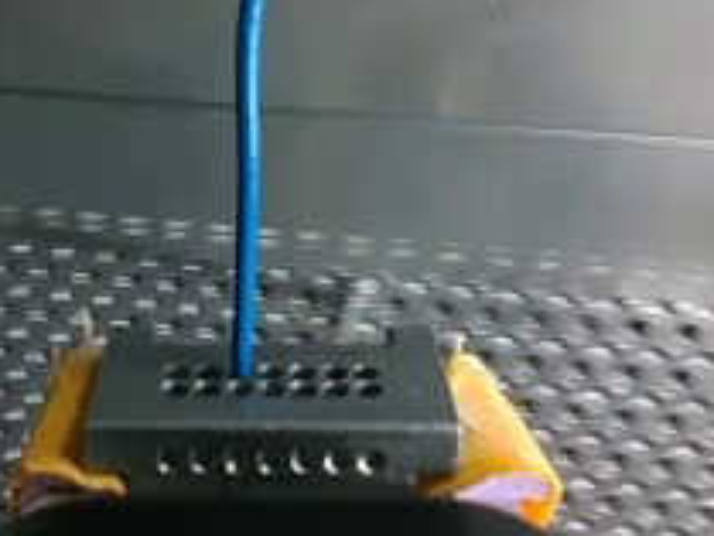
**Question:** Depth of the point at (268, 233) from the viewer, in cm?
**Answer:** 44.6 centimetres

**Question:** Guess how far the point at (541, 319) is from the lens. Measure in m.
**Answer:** 0.449 metres

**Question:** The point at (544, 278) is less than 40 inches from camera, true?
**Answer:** Yes

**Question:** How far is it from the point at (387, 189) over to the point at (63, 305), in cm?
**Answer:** 15.7 centimetres

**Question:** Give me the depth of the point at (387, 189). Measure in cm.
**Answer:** 43.8 centimetres

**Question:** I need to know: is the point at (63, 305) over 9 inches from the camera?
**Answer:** Yes

